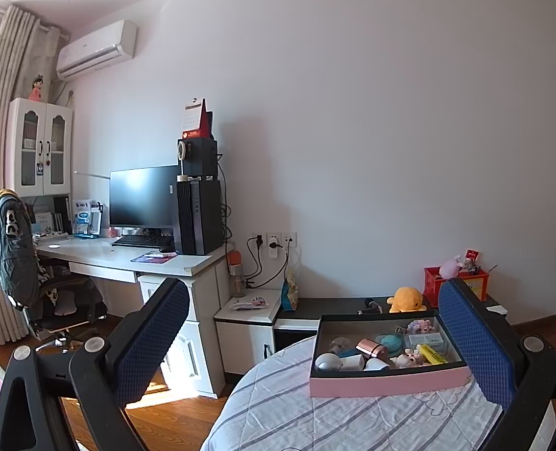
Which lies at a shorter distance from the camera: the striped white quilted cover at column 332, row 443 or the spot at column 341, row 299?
the striped white quilted cover at column 332, row 443

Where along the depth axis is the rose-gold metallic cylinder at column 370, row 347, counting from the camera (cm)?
54.5 centimetres

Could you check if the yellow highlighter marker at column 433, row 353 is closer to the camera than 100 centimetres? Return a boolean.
true

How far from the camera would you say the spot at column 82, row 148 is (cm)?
199.1 centimetres

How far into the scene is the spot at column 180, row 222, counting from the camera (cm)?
144.4 centimetres

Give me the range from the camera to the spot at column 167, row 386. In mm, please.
1425 millimetres

